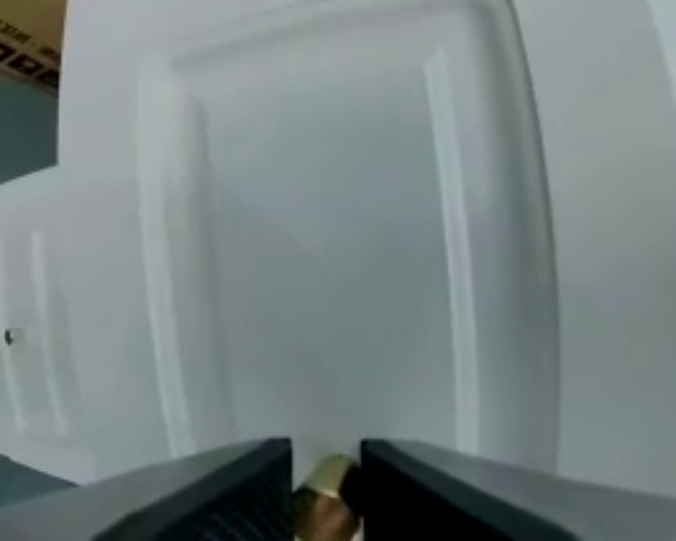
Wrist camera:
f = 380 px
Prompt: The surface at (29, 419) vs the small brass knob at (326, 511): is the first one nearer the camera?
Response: no

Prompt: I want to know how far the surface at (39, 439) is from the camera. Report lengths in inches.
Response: 16.1 in

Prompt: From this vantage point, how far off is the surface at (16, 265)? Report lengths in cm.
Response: 39.6 cm

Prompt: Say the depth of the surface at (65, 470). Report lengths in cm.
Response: 39.8 cm

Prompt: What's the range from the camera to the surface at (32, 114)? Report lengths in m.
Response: 0.567 m

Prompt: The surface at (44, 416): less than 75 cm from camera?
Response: yes

